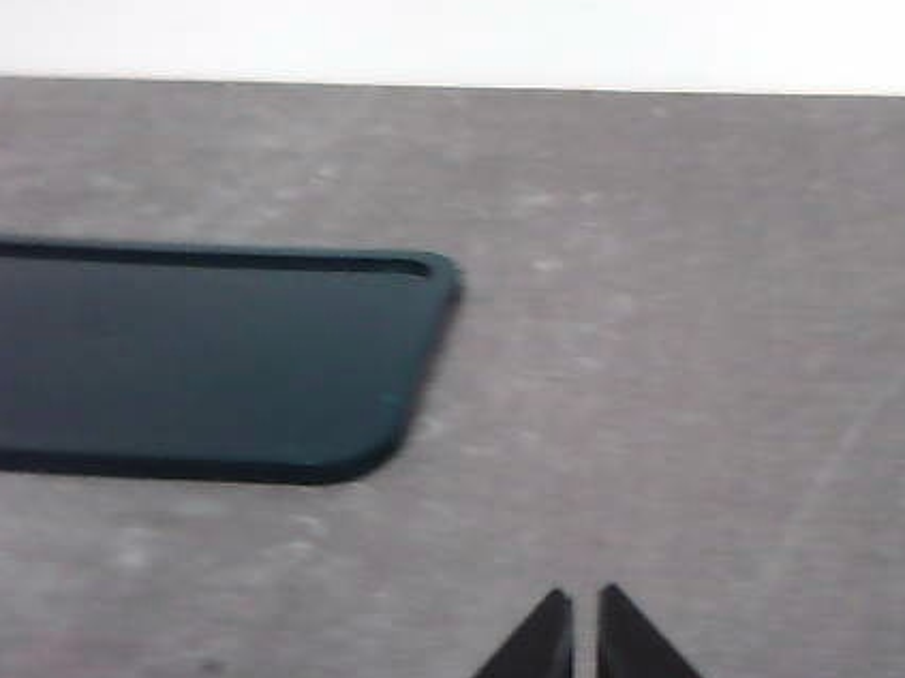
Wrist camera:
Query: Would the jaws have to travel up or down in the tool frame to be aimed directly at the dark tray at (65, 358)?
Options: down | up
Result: down
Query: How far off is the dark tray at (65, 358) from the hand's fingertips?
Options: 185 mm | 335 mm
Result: 335 mm
